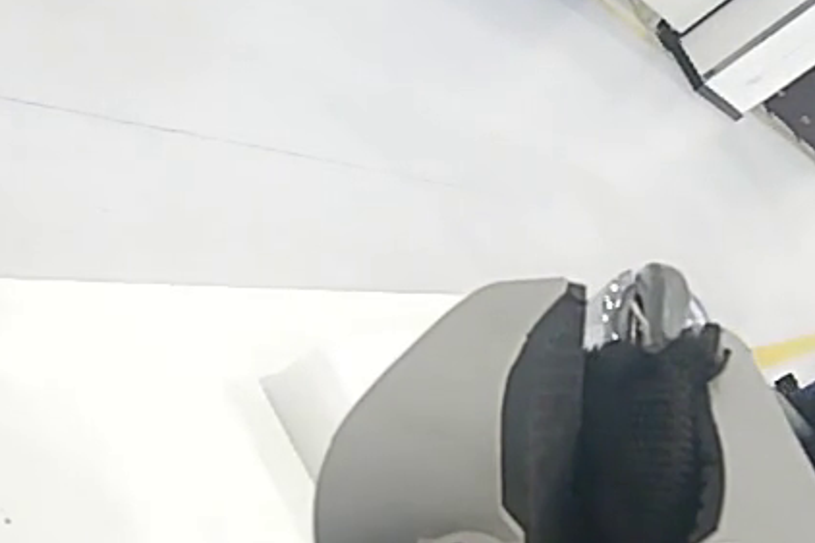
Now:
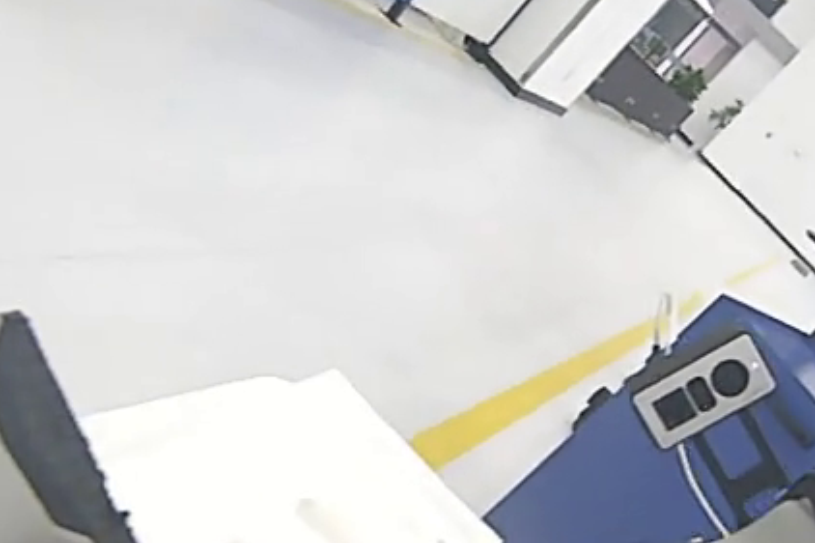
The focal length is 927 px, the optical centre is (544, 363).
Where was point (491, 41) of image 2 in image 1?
[685, 31]
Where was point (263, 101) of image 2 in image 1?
[459, 40]
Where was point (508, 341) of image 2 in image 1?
hidden
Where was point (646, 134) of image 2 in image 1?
[812, 157]
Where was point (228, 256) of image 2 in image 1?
[401, 180]
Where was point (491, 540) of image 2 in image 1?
hidden
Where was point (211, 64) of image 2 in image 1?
out of view
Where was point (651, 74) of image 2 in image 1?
out of view
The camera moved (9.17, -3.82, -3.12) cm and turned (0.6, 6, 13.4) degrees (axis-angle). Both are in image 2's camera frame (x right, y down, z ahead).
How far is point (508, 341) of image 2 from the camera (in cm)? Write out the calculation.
Same point in image 1: hidden, so can't triangulate
Estimated depth: about 297.6 cm
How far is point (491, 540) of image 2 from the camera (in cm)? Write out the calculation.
Same point in image 1: hidden, so can't triangulate
Estimated depth: about 73.7 cm
